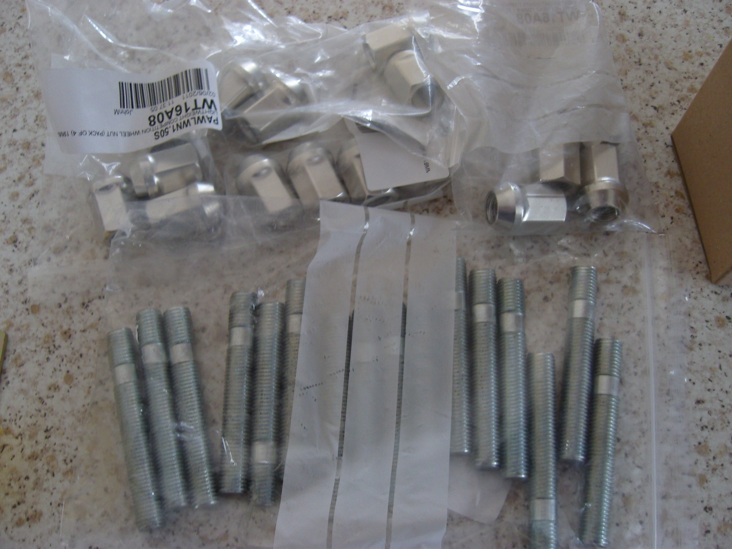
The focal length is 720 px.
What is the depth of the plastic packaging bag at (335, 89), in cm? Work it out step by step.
Edge pixels: (218, 82), (454, 108)
Real size ≈ 10.6 cm
Size in pixels = sqrt((454 - 218)^2 + (108 - 82)^2) = 237 px
Distance from the camera = focal length * real size / size in pixels = 720 * 10.6 / 237 = 32.2 cm
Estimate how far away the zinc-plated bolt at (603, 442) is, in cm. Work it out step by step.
Edge pixels: (610, 339), (593, 545)
Real size ≈ 8.3 cm
Size in pixels = sqrt((610 - 593)^2 + (545 - 339)^2) = 207 px
Distance from the camera = focal length * real size / size in pixels = 720 * 8.3 / 207 = 28.9 cm
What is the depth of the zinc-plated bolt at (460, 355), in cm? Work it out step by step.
Edge pixels: (461, 257), (461, 454)
Real size ≈ 8.2 cm
Size in pixels = 454 - 257 = 197 px
Distance from the camera = focal length * real size / size in pixels = 720 * 8.2 / 197 = 30.0 cm
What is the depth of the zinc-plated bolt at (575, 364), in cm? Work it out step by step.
Edge pixels: (585, 265), (570, 461)
Real size ≈ 8.2 cm
Size in pixels = sqrt((585 - 570)^2 + (461 - 265)^2) = 197 px
Distance from the camera = focal length * real size / size in pixels = 720 * 8.2 / 197 = 30.0 cm
